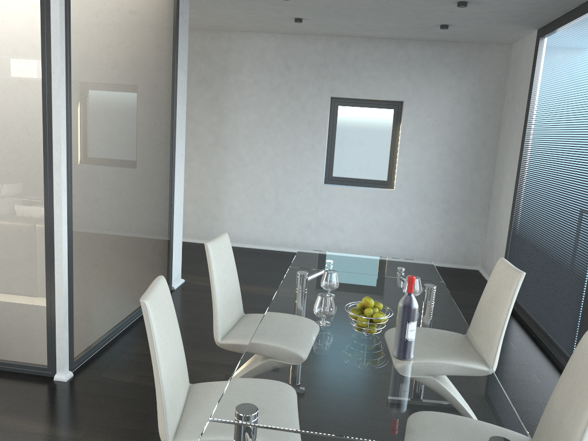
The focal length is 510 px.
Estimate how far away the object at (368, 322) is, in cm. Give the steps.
Endpoints: (344, 307), (392, 316)
Real span ≈ 20.6 cm
Apparent span = √((392 − 344)² + (316 − 307)²) = 49 px
Distance from the camera = focal length × real span / apparent span = 510 × 20.6 / 49 = 214.4 cm
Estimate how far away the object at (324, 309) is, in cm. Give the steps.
Endpoints: (324, 292), (324, 326)
Real span ≈ 15.0 cm
Apparent span = 326 − 292 = 34 px
Distance from the camera = focal length × real span / apparent span = 510 × 15.0 / 34 = 225.0 cm
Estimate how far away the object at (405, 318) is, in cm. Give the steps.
Endpoints: (412, 275), (401, 360)
Real span ≈ 32.9 cm
Apparent span = √((412 − 401)² + (360 − 275)²) = 86 px
Distance from the camera = focal length × real span / apparent span = 510 × 32.9 / 86 = 195.1 cm
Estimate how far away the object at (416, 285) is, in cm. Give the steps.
Endpoints: (414, 276), (414, 296)
Real span ≈ 10.4 cm
Apparent span = 296 − 276 = 20 px
Distance from the camera = focal length × real span / apparent span = 510 × 10.4 / 20 = 265.2 cm
